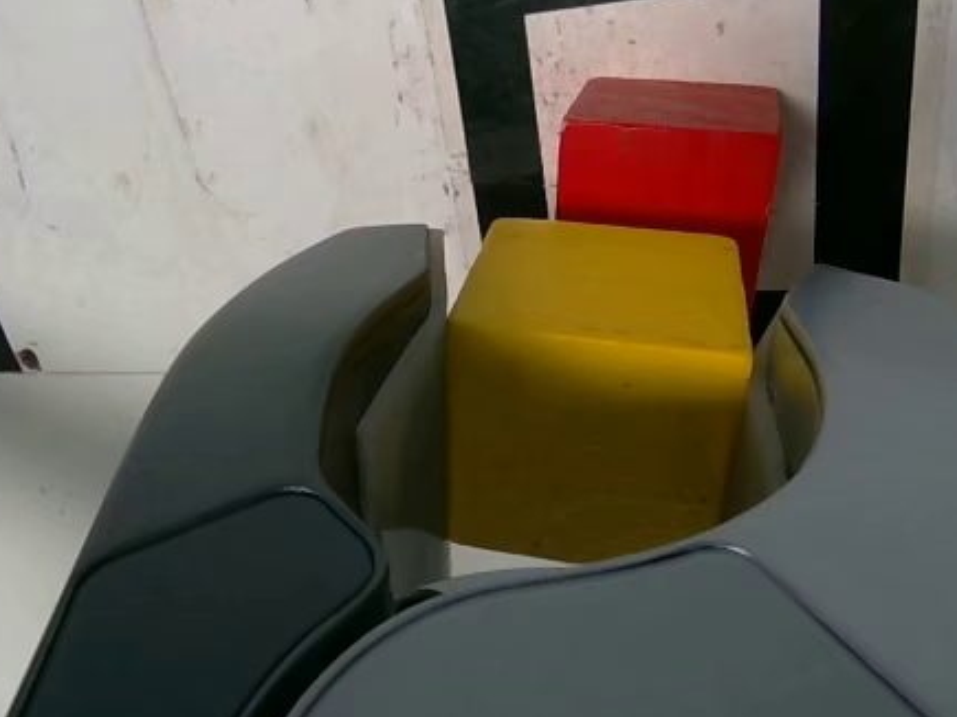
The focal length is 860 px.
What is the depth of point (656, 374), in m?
0.106
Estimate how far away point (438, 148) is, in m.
0.209
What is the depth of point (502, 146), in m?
0.204
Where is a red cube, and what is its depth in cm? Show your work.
Position in the image: (661, 155)
Edge pixels: (559, 158), (771, 198)
Span in the image = √((771 − 559)² + (198 − 158)²) = 216 px
Actual span ≈ 3.6 cm
Distance from the camera = focal length × actual span ÷ span in the image = 860 × 3.6 ÷ 216 = 14.3 cm
